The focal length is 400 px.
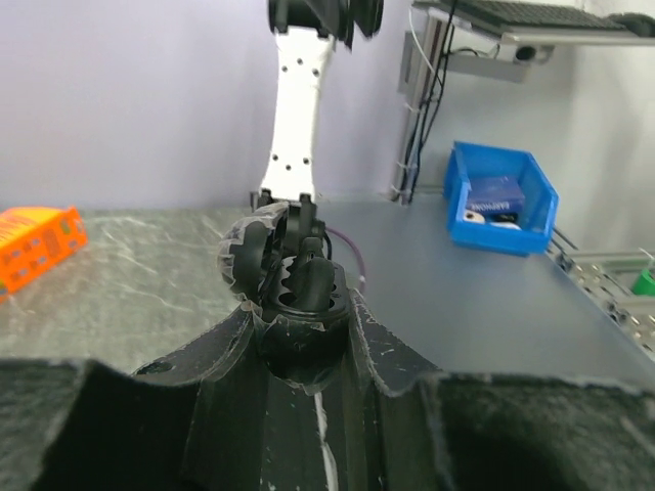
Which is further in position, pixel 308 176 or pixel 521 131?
pixel 521 131

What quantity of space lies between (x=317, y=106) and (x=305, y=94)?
0.063ft

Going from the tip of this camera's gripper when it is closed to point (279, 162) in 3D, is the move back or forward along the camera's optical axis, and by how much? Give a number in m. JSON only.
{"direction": "forward", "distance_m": 0.311}

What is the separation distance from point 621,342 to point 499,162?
0.406m

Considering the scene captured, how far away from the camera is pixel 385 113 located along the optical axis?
0.749 m

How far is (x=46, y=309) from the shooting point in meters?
0.507

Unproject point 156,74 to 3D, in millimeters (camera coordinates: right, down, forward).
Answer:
(-276, -282, 644)

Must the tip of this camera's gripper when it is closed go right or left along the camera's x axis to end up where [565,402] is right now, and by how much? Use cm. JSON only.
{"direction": "right", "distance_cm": 2.6}

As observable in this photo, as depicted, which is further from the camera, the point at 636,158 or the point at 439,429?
the point at 636,158

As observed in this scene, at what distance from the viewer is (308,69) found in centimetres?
44.8

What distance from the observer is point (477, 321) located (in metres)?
0.545

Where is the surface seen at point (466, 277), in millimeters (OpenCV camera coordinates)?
(219, 46, 626)

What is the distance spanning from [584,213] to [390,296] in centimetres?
74.3

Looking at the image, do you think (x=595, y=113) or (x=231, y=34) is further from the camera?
(x=595, y=113)

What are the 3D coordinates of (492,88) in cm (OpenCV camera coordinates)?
(33.8, -32.4, 80.7)

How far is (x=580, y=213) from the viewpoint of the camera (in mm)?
1018

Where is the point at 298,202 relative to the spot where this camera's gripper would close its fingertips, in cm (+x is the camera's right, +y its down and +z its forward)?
(-2.7, -7.1, 31.8)

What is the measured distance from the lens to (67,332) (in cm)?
47.9

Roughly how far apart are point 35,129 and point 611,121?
1.155 m

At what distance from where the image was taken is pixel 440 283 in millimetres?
606

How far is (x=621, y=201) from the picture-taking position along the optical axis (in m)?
1.009

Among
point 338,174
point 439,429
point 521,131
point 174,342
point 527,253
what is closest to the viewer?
point 439,429

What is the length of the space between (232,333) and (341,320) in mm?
29

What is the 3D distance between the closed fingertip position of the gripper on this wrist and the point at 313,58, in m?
0.375

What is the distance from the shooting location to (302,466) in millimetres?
69

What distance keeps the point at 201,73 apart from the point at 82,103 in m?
0.202

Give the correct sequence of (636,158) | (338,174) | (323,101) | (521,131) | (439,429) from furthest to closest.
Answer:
1. (636,158)
2. (521,131)
3. (338,174)
4. (323,101)
5. (439,429)
